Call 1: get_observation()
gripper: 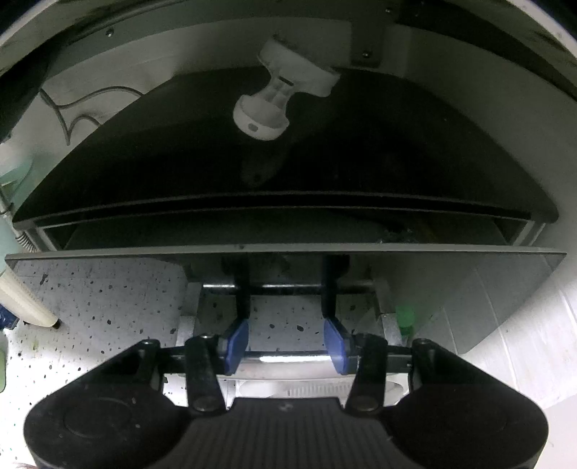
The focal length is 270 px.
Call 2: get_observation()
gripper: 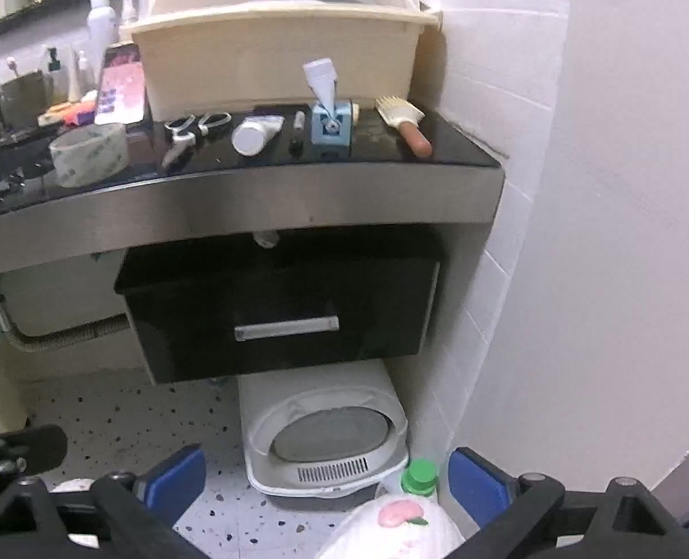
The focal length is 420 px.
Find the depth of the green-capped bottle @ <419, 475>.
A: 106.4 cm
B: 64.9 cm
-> B
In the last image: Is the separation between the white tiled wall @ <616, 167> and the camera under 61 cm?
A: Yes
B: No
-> A
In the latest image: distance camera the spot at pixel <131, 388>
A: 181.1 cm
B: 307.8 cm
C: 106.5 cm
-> C
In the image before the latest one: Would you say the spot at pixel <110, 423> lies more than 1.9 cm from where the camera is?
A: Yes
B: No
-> A
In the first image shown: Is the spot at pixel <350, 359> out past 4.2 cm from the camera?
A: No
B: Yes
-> B
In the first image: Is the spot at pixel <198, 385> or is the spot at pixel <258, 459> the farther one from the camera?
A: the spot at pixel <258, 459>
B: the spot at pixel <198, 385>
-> B
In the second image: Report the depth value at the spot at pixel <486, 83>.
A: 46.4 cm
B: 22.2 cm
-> A
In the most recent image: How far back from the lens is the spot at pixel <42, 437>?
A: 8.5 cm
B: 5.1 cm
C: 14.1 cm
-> C
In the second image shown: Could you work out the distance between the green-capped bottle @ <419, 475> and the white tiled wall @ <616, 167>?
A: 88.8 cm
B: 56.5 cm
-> B
